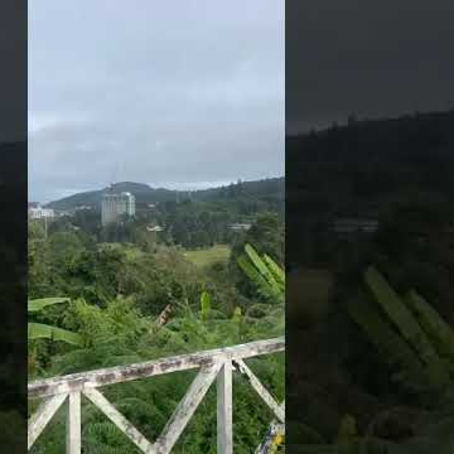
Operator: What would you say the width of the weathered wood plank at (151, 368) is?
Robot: 8.2 cm
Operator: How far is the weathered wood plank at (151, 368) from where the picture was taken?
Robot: 488.6 cm
